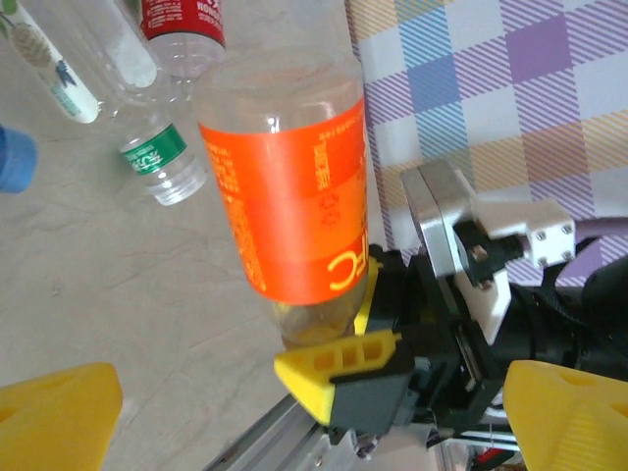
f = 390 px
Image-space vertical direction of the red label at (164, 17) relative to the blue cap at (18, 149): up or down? up
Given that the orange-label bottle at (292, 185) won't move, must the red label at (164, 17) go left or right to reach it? right
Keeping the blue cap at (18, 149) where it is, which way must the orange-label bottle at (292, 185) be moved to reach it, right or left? left
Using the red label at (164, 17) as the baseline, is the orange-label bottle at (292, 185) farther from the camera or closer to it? closer
